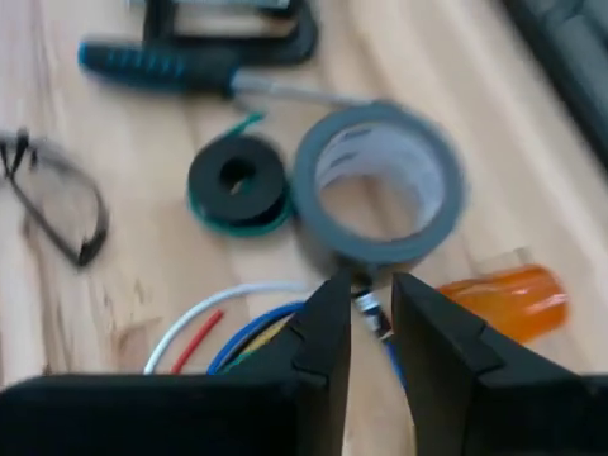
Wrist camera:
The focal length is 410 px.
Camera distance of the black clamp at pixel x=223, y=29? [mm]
360

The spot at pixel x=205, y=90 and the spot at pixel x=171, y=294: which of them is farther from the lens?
spot at pixel x=205, y=90

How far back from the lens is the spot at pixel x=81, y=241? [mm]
300

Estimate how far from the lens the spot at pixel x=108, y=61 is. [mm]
318

